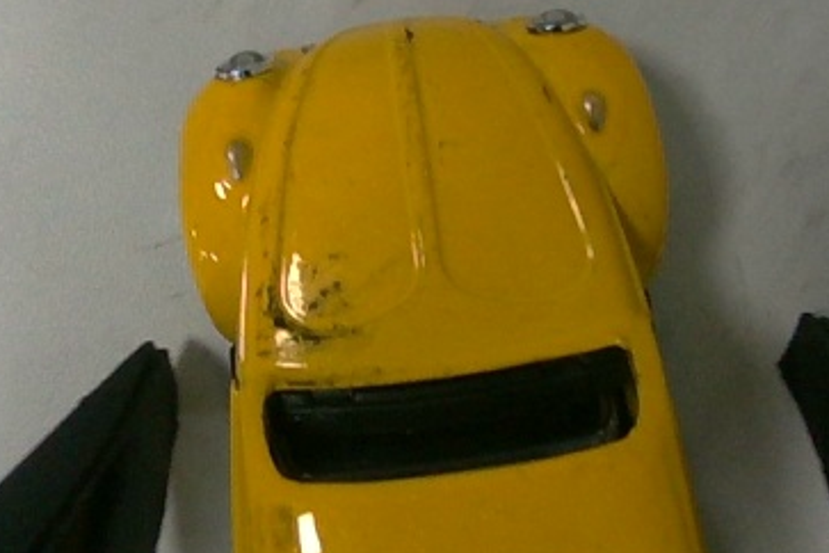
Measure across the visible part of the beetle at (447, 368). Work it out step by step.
Real size ≈ 3.9 cm
Opposite edges: (230, 395), (656, 343)
Apparent size = √((656 - 230)² + (395 - 343)²) = 429 px
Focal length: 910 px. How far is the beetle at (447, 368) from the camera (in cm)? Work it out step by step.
Depth = focal length × real size / apparent size = 910 × 3.9 / 429 = 8.3 cm
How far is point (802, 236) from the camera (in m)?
0.106
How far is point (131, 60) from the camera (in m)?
0.110
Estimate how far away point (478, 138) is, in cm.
8.5
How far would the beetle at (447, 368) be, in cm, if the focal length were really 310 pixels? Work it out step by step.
Depth = focal length × real size / apparent size = 310 × 3.9 / 429 = 2.8 cm
